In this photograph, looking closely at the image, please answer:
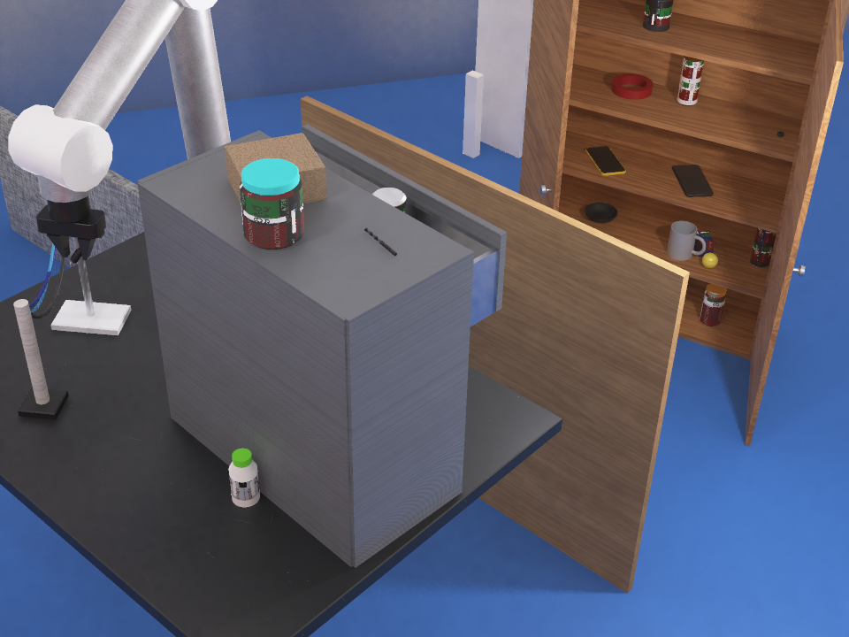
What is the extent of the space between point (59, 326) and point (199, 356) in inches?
19.25

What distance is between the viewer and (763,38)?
3.08m

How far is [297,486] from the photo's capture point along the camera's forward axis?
1.84 metres

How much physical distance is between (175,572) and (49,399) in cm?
46.0

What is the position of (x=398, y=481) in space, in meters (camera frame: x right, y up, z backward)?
(-0.039, -0.241, -1.803)

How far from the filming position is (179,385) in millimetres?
2001

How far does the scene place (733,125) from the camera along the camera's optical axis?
3156 mm

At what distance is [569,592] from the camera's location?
274.2cm

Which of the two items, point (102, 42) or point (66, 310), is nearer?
point (102, 42)

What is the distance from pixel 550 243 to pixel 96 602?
1276 millimetres

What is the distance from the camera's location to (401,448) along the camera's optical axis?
69.59 inches

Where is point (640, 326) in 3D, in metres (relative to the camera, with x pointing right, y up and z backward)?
(0.416, -0.016, -2.346)

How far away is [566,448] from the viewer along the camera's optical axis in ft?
8.73

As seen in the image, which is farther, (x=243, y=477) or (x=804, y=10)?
(x=804, y=10)

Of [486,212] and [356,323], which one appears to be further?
[486,212]

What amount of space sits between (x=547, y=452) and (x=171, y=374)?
1006 mm

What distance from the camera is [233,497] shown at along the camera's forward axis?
1.92 meters

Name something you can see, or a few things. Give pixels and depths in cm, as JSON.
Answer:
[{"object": "bottle", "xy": [243, 479], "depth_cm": 188.3}]
